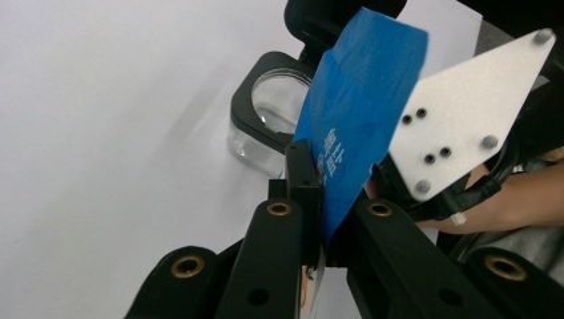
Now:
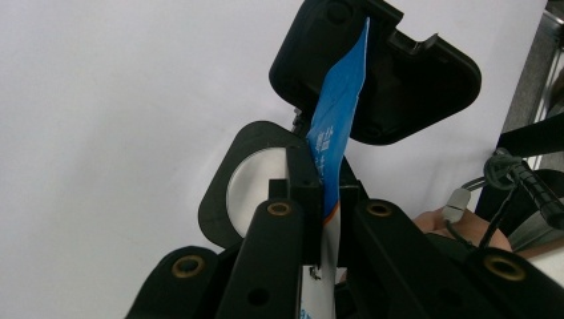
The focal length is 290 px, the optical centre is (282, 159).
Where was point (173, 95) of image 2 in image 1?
[206, 68]
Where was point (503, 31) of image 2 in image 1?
[451, 50]
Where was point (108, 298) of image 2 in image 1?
[135, 215]
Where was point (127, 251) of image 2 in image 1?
[157, 177]
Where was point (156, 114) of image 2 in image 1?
[192, 80]
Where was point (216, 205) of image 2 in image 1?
[244, 98]
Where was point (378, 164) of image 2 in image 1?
hidden
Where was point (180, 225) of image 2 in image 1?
[203, 161]
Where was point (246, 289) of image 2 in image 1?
on the gripper
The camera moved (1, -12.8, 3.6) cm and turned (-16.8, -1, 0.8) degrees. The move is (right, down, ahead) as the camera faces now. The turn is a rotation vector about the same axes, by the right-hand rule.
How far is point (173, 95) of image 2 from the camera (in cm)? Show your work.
Same point in image 1: (206, 68)
Lens distortion: small
Corrected for the turn = (206, 68) rotated by (16.8, 1, -0.8) degrees = (198, -36)
Disparity in y = -36 - 95 = -131 px
Pixels from centre = -36 - 159 = -195 px
Depth = (focal length * move down - pixels from centre * move ahead) / disparity = (290 * (-12.8) - (-195) * 3.6) / (-131) = (-3712 - (-702)) / (-131) = -3010 / (-131) = 23.0 cm
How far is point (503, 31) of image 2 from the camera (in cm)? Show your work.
Same point in image 1: (451, 50)
Lens distortion: small
Corrected for the turn = (451, 50) rotated by (16.8, 1, -0.8) degrees = (487, -68)
Disparity in y = -68 - 31 = -99 px
Pixels from centre = -68 - 159 = -227 px
Depth = (focal length * move down - pixels from centre * move ahead) / disparity = (290 * (-12.8) - (-227) * 3.6) / (-99) = (-3712 - (-817.2)) / (-99) = -2894.8 / (-99) = 29.2 cm
